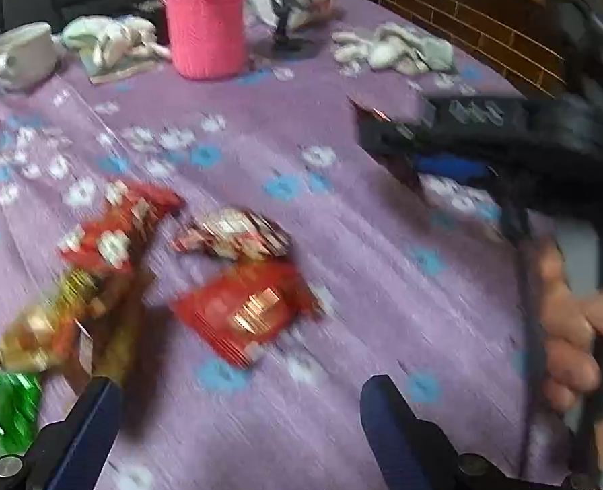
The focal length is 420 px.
**Question:** distance camera the green packet @ (1, 413)
No need to be exact.
**Answer:** 15 centimetres

**Question:** How much distance separates the camera from the black phone stand @ (286, 5)? No need to be exact.
**Answer:** 44 centimetres

**Question:** What's the camera depth reading for the gold-and-red packet @ (64, 319)? No need to be exact.
**Answer:** 17 centimetres

**Question:** Camera-to-pixel (161, 248) range? No need to be exact.
**Answer:** 25 centimetres

**Question:** What depth does the camera see the pink knitted sleeve @ (204, 12) at? No need to be exact.
**Answer:** 35 centimetres

**Question:** how far away is the red-and-gold packet @ (247, 313) from the camera in this shot
No need to be exact.
**Answer:** 21 centimetres

**Question:** Work out which of the white cup @ (23, 52) and pixel (320, 467) is closer to the camera.
**Answer:** pixel (320, 467)

